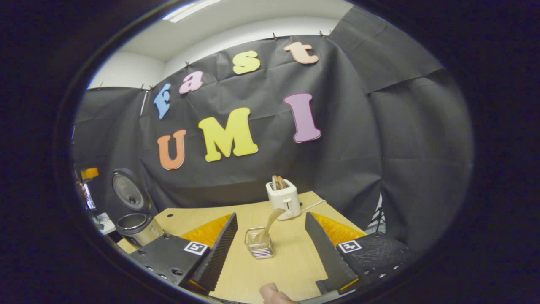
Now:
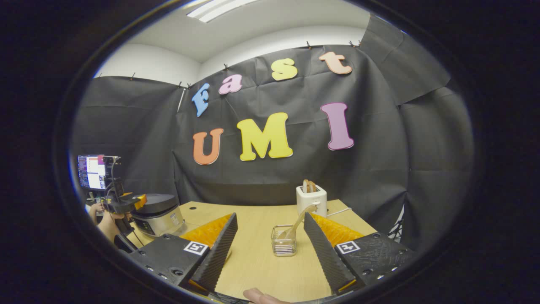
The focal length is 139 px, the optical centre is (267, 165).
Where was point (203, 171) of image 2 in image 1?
[172, 176]
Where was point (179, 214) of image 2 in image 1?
[157, 225]
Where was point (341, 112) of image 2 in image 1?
[306, 102]
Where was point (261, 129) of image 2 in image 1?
[223, 126]
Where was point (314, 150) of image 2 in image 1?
[279, 145]
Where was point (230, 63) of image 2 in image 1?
[192, 60]
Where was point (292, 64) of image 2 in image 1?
[255, 56]
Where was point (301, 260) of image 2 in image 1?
[282, 261]
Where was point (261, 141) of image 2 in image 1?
[224, 139]
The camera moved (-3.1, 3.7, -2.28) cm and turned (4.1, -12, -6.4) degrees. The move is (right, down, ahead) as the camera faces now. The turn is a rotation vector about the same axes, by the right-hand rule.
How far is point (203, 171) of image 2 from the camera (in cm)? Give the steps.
Same point in image 1: (172, 176)
Lens distortion: too large to triangulate
Depth by eye ≈ 103.1 cm
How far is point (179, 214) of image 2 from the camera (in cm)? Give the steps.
Same point in image 1: (157, 225)
Lens distortion: too large to triangulate
Depth by eye ≈ 53.6 cm
